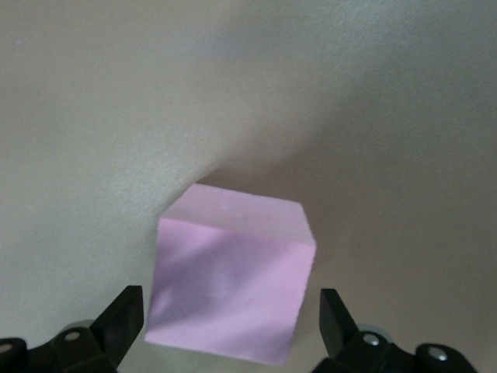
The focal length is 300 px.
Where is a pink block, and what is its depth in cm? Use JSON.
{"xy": [235, 250], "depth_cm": 12.0}
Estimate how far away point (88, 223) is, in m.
0.184
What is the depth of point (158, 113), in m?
0.166
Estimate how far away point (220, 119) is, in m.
0.166
